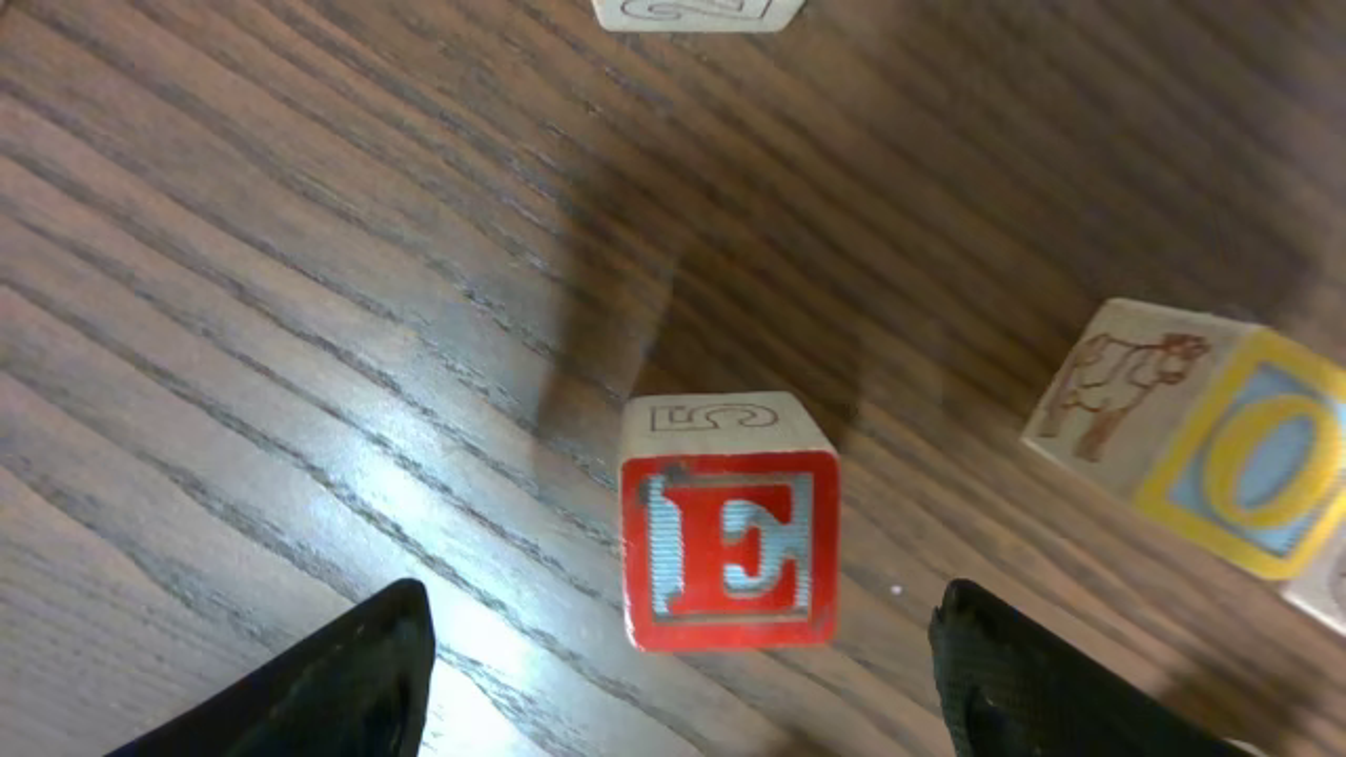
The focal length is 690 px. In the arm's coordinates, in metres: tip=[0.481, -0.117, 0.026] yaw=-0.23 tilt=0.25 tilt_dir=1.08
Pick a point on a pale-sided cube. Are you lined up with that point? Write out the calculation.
Pale-sided cube: pixel (730, 497)
Going straight down, the gripper lands at: (671, 615)
Offset right in the picture ≈ 0.007 m
Offset up in the picture ≈ 0.018 m
Picture right, in the arm's axes = (cos(yaw), sin(yaw)) = (cos(-0.23), sin(-0.23)) = (0.974, -0.228)
Picture up, in the arm's axes = (-sin(yaw), cos(yaw)) = (0.228, 0.974)
Move = offset right * picture right + offset up * picture up = 0.007 * (0.974, -0.228) + 0.018 * (0.228, 0.974) = (0.011, 0.016) m
Goal = tip + move = (0.481, -0.117) + (0.011, 0.016) = (0.492, -0.101) m
Length of the move = sqrt(0.011^2 + 0.016^2) = 0.019 m
Lined up (within 0.02 m)? 0.019 < 0.02, so yes
